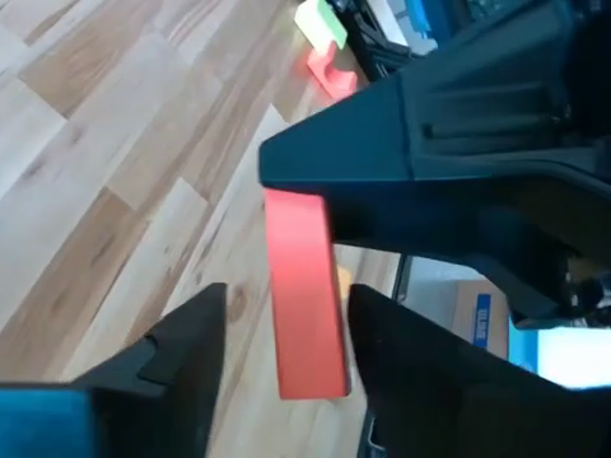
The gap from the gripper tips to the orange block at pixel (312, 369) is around 23 millimetres.
